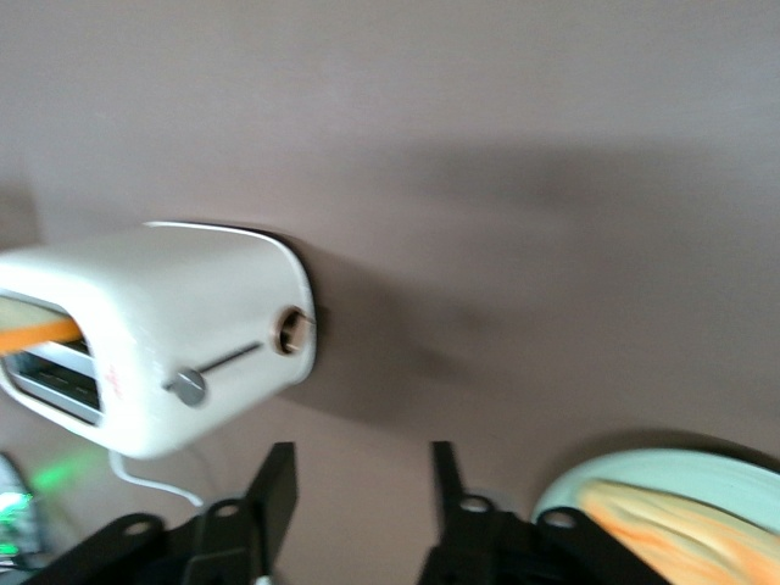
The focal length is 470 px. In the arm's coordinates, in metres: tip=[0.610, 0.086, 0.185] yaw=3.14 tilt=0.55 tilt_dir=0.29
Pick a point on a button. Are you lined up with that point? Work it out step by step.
Button: at (188, 386)
Where the gripper would land: (525, 303)
Gap right in the picture ≈ -0.156 m
Gap up in the picture ≈ -0.031 m
Picture right, in the arm's axes = (cos(yaw), sin(yaw)) = (cos(3.14), sin(3.14)) = (-1.000, 0.002)
Picture up, in the arm's axes = (-sin(yaw), cos(yaw)) = (-0.002, -1.000)
Move = gap right × picture right + gap up × picture up = -0.156 × (-1.000, 0.002) + (-0.031) × (-0.002, -1.000) = (0.156, 0.031) m
Target = tip + move = (0.610, 0.086) + (0.156, 0.031) = (0.766, 0.117) m
Distance to move = √(0.156² + 0.031²) = 0.159 m
Lined up (within 0.02 m)? 0.159 ≥ 0.02, so no
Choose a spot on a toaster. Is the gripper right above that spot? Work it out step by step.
Toaster: at (157, 323)
Where the gripper would land: (525, 303)
Gap right in the picture ≈ -0.178 m
Gap up in the picture ≈ 0.004 m
Picture right, in the arm's axes = (cos(yaw), sin(yaw)) = (cos(3.14), sin(3.14)) = (-1.000, 0.002)
Picture up, in the arm's axes = (-sin(yaw), cos(yaw)) = (-0.002, -1.000)
Move = gap right × picture right + gap up × picture up = -0.178 × (-1.000, 0.002) + 0.004 × (-0.002, -1.000) = (0.178, -0.004) m
Target = tip + move = (0.610, 0.086) + (0.178, -0.004) = (0.788, 0.082) m
Distance to move = √(0.178² + (-0.004)²) = 0.178 m
Lined up (within 0.02 m)? 0.178 ≥ 0.02, so no
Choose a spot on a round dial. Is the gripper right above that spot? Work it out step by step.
Round dial: at (293, 330)
Where the gripper would land: (525, 303)
Gap right in the picture ≈ -0.166 m
Gap up in the picture ≈ -0.031 m
Picture right, in the arm's axes = (cos(yaw), sin(yaw)) = (cos(3.14), sin(3.14)) = (-1.000, 0.002)
Picture up, in the arm's axes = (-sin(yaw), cos(yaw)) = (-0.002, -1.000)
Move = gap right × picture right + gap up × picture up = -0.166 × (-1.000, 0.002) + (-0.031) × (-0.002, -1.000) = (0.166, 0.031) m
Target = tip + move = (0.610, 0.086) + (0.166, 0.031) = (0.776, 0.117) m
Distance to move = √(0.166² + 0.031²) = 0.169 m
Lined up (within 0.02 m)? 0.169 ≥ 0.02, so no
